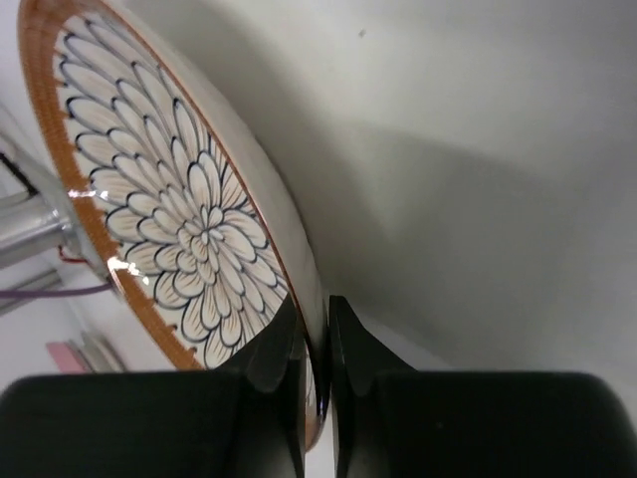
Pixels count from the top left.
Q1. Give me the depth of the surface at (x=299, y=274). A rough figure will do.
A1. The surface at (x=299, y=274) is at a depth of 11 centimeters.

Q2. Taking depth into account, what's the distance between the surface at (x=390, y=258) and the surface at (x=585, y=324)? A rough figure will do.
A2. The surface at (x=390, y=258) and the surface at (x=585, y=324) sit about 5 centimeters from each other.

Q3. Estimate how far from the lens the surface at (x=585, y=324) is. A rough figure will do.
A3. Along the camera's viewing axis, the surface at (x=585, y=324) is 9 centimeters out.

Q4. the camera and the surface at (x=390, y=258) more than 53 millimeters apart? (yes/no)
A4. yes

